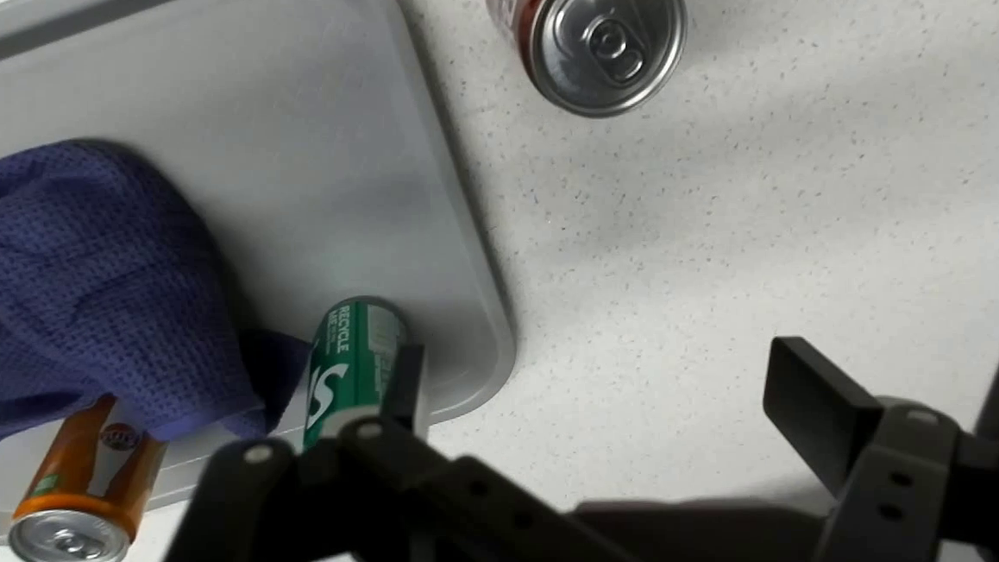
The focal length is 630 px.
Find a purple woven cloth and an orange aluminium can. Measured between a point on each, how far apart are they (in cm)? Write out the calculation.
Purple woven cloth: at (72, 261), depth ≈ 28.1 cm
Orange aluminium can: at (80, 509), depth ≈ 30.8 cm
Gap across the image ≈ 12.1 cm
Depth gap = 30.8 − 28.1 = 2.7 cm
Distance = √(gap across the image² + depth gap²) = √(12.1² + 2.7²) = 12.4 cm
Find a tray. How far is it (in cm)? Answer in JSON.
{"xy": [253, 84], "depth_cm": 30.2}
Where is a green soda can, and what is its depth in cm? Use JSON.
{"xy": [360, 338], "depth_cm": 34.4}
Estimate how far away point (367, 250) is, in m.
0.36
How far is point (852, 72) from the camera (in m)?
0.34
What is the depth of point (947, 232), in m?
0.41
